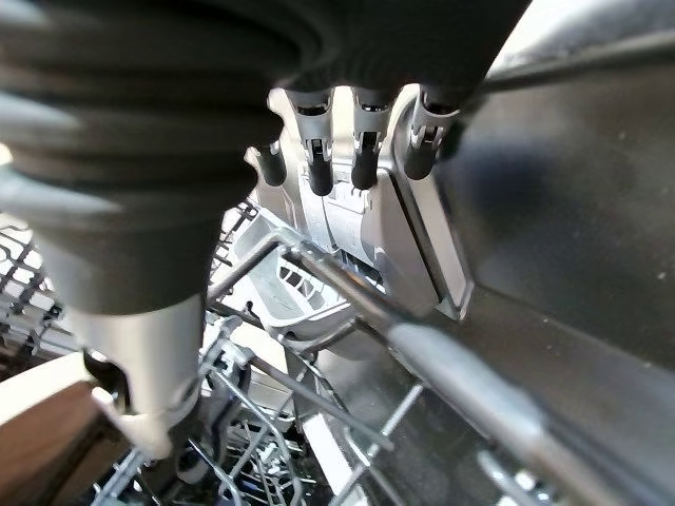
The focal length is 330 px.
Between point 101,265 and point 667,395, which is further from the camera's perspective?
point 667,395

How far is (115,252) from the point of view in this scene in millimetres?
68

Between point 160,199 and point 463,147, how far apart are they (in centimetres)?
18.4

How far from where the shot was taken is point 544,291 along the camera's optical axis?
19.2 centimetres

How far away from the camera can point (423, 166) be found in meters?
0.170

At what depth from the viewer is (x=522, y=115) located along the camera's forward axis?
159 millimetres

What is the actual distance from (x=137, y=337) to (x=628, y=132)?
0.189m

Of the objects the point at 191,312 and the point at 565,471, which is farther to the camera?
the point at 191,312

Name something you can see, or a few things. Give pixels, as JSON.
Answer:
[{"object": "grey plastic holder", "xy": [348, 226]}]

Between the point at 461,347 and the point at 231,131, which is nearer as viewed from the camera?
the point at 231,131

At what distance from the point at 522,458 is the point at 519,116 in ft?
0.488

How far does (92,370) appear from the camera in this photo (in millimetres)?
173

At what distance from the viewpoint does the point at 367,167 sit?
179mm

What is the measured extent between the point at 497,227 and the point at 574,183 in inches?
1.96

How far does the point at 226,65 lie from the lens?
5.2 centimetres

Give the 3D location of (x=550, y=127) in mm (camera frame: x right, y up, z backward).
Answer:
(103, 64, -151)

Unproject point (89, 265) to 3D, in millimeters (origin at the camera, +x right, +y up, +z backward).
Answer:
(-48, 1, -69)

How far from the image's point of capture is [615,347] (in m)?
0.170
